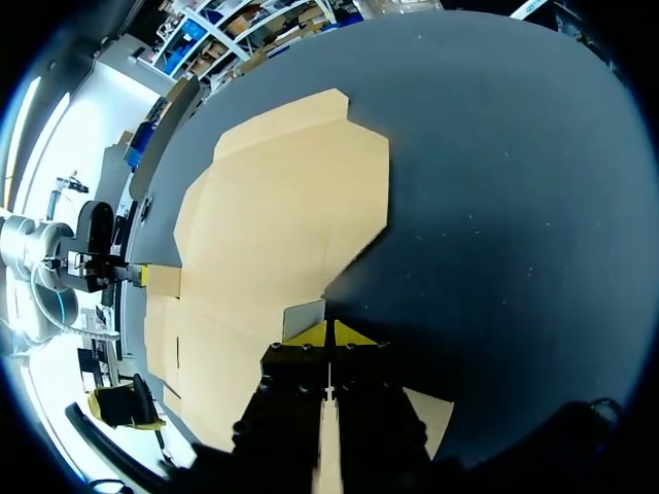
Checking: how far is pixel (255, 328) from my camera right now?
approximately 143 mm
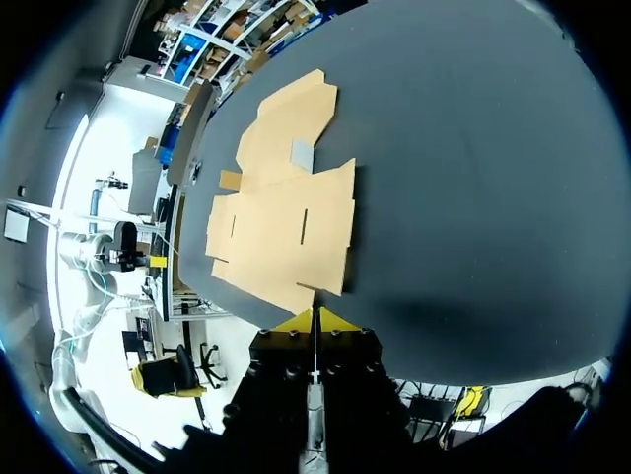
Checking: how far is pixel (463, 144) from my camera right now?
approximately 143 mm
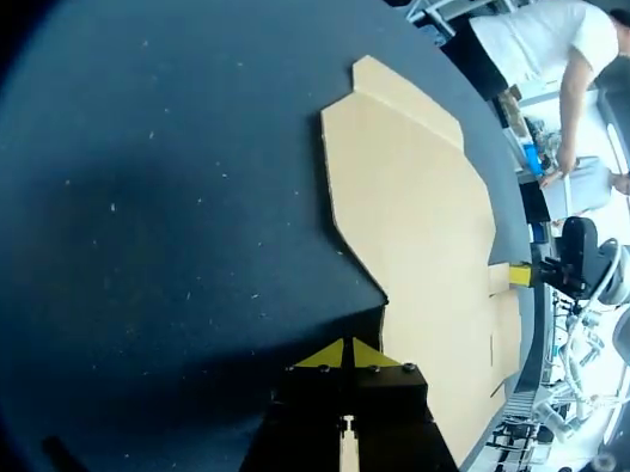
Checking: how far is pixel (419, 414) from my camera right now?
approximately 58 mm
